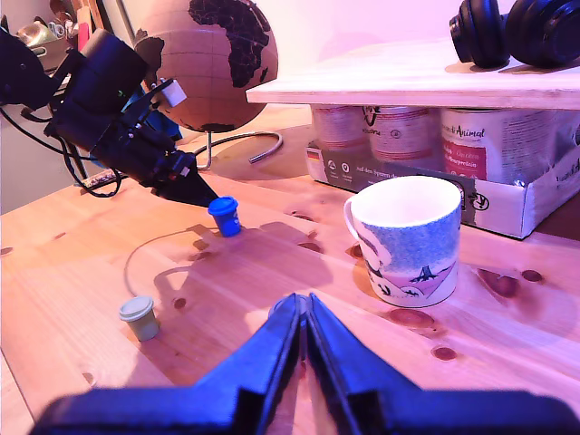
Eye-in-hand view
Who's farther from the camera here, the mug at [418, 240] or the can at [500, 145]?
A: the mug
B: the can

B

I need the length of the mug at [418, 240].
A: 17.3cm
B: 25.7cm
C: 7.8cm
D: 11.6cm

D

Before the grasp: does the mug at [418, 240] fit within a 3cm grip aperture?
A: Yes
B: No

B

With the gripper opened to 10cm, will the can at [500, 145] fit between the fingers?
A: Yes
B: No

A

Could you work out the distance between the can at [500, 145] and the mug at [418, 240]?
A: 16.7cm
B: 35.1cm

A

